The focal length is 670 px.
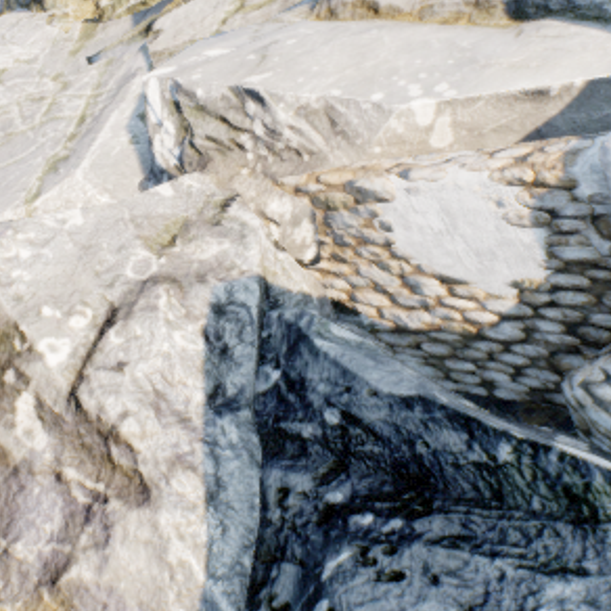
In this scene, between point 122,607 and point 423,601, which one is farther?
point 122,607

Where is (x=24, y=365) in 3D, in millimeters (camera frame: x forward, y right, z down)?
(5882, -2534, 529)

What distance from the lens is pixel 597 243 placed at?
19.3 feet

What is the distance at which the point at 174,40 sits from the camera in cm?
1096

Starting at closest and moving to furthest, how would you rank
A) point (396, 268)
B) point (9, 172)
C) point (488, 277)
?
point (488, 277) < point (396, 268) < point (9, 172)

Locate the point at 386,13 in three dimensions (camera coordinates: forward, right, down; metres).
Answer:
(8.62, 1.07, -3.87)

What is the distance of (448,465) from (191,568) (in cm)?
200

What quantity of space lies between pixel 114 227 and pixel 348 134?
8.45 ft

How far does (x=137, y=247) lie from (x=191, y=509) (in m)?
2.48

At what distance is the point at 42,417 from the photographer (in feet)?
19.2

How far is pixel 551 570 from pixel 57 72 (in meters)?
10.8

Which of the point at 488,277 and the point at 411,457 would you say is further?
the point at 488,277

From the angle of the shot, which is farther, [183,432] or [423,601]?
[183,432]

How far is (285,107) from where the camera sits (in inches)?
266

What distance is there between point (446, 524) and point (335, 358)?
1399mm

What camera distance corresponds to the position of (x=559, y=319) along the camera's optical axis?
6736mm

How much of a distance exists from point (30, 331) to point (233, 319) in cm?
185

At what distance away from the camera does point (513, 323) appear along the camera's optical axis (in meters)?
7.08

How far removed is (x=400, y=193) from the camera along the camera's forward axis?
6471 millimetres

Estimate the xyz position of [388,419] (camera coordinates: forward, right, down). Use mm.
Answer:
(5494, 557, 786)

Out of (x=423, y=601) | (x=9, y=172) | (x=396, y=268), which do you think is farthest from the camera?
(x=9, y=172)

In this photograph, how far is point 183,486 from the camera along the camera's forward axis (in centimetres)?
554

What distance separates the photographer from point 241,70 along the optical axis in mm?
7121
